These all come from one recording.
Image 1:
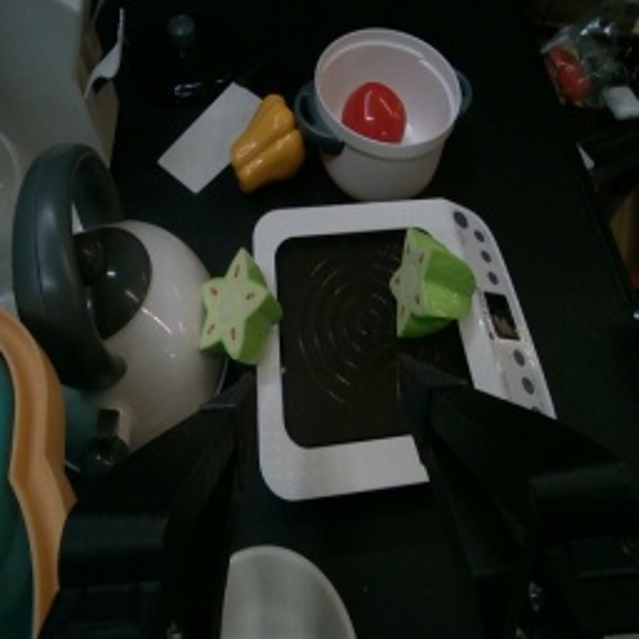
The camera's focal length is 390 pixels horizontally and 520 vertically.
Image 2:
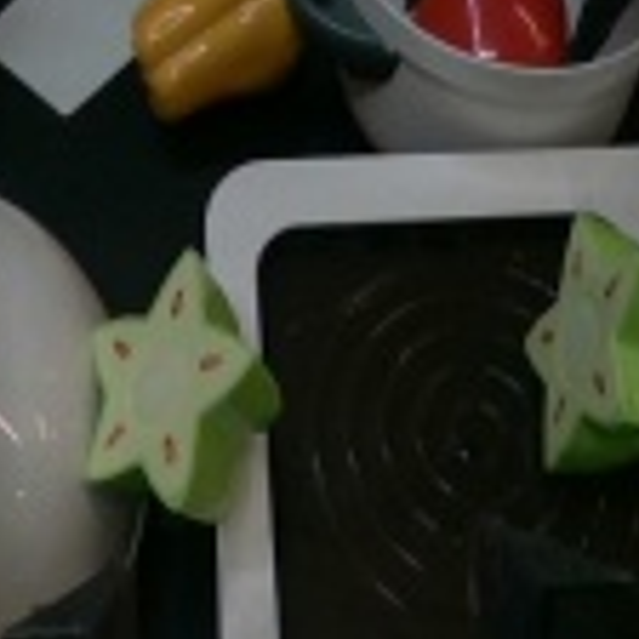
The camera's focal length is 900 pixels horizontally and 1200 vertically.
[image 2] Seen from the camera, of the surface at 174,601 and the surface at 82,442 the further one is the surface at 174,601.
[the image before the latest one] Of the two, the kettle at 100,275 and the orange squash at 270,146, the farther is the orange squash.
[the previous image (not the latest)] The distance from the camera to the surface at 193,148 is 35.2 centimetres.
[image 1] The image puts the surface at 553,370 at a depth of 27.6 centimetres.
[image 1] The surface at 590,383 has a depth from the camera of 27.3 centimetres.
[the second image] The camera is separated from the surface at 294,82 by 34.3 centimetres.
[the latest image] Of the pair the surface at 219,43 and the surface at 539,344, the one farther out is the surface at 219,43.
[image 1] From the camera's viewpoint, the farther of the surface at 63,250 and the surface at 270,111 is the surface at 270,111.
